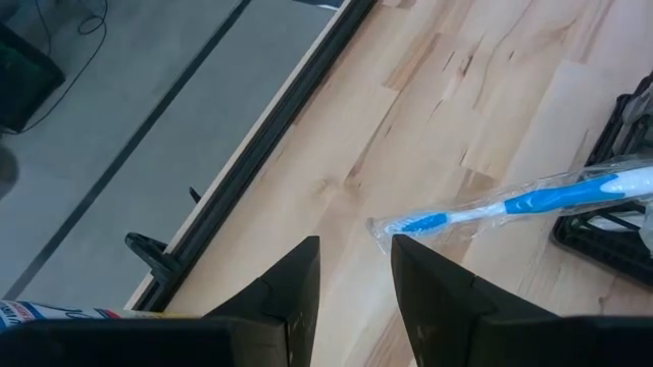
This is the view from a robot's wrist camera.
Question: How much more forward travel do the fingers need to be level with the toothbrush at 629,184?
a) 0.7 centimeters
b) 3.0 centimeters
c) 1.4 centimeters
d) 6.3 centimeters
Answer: d

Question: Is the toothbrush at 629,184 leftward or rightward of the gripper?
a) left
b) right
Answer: b

